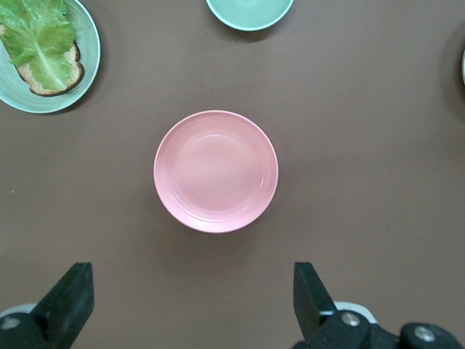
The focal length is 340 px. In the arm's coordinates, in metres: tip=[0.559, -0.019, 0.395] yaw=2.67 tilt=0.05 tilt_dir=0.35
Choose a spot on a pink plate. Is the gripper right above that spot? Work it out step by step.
Pink plate: pixel (216, 161)
Spot straight below the gripper: (217, 149)
Error right in the image ≈ -0.003 m
Error up in the image ≈ -0.021 m
Image right, in the arm's axes = (cos(yaw), sin(yaw)) = (cos(2.67), sin(2.67)) = (-0.891, 0.454)
Image up, in the arm's axes = (-sin(yaw), cos(yaw)) = (-0.454, -0.891)
Move = error right · image right + error up · image up = -0.003 · (-0.891, 0.454) + (-0.021) · (-0.454, -0.891) = (0.012, 0.017) m
Goal = tip + move = (0.559, -0.019) + (0.012, 0.017) = (0.571, -0.002) m
Distance to move = √(0.012² + 0.017²) = 0.021 m
Lined up (within 0.02 m)? 0.021 ≥ 0.02, so no
